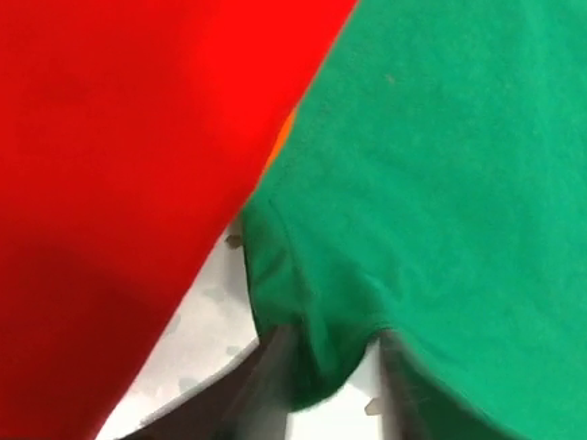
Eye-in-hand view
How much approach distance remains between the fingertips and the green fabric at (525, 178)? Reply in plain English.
In the gripper's forward direction, the gap from the tips to the green fabric at (525, 178) measures 11.6 centimetres.

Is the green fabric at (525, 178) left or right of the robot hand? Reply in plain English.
Relative to the gripper, the green fabric at (525, 178) is on the right.

